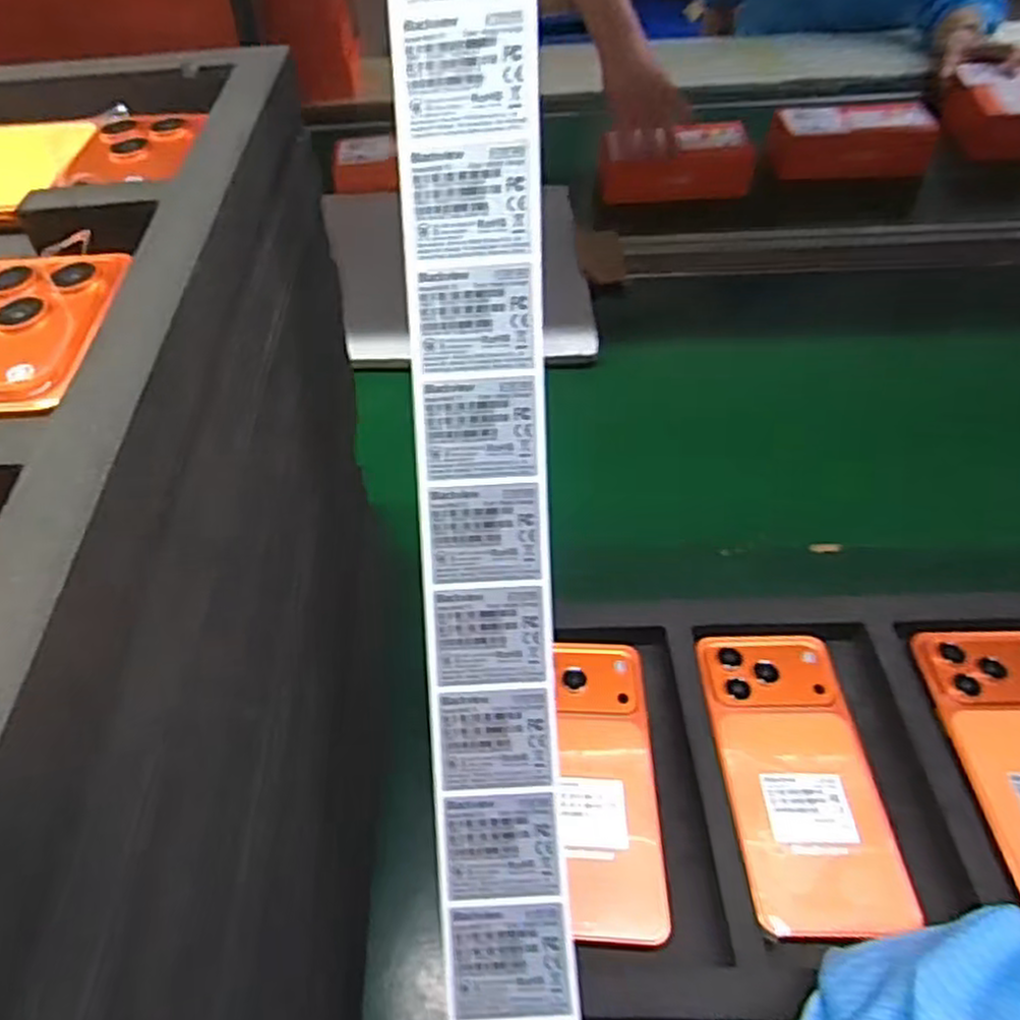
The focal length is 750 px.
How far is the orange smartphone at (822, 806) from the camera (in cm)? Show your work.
Edges: (772, 635), (846, 939)
True size across the line of sight ≈ 17.0 cm
Apparent size = √((846 - 772)² + (939 - 635)²) = 313 px
Distance = focal length · true size / apparent size = 750 · 17.0 / 313 = 40.7 cm
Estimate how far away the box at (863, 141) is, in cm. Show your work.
Edges: (767, 147), (938, 137)
True size across the line of sight ≈ 23.4 cm
Apparent size = √((938 - 767)² + (147 - 137)²) = 171 px
Distance = focal length · true size / apparent size = 750 · 23.4 / 171 = 102.6 cm
